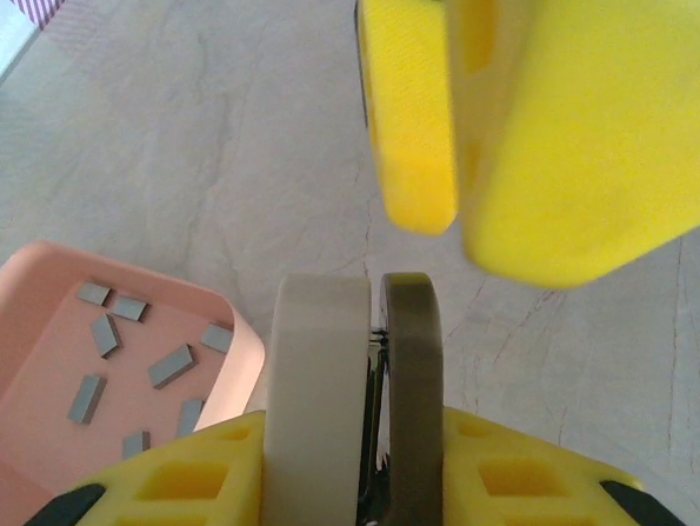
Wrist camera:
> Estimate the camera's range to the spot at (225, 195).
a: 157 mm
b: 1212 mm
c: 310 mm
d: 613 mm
c: 310 mm
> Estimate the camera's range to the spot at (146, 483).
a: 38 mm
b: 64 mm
b: 64 mm
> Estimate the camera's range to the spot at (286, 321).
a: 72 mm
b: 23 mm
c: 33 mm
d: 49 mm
a: 72 mm
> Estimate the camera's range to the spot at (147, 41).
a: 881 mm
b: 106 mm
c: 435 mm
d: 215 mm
c: 435 mm
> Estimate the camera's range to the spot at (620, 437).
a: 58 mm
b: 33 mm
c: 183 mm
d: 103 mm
c: 183 mm
